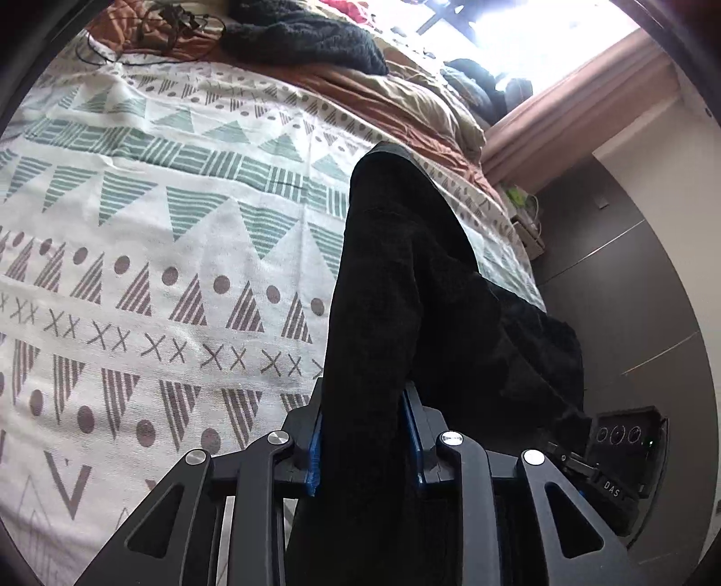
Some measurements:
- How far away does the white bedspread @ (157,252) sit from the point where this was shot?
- ~17 centimeters
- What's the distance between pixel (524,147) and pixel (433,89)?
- ~72 centimeters
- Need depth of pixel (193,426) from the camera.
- ~14 centimeters
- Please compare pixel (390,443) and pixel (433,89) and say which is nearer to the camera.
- pixel (390,443)
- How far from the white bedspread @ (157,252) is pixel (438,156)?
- ~71 centimeters
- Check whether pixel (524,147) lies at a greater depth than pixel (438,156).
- yes
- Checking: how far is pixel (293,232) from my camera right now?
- ~27 centimeters
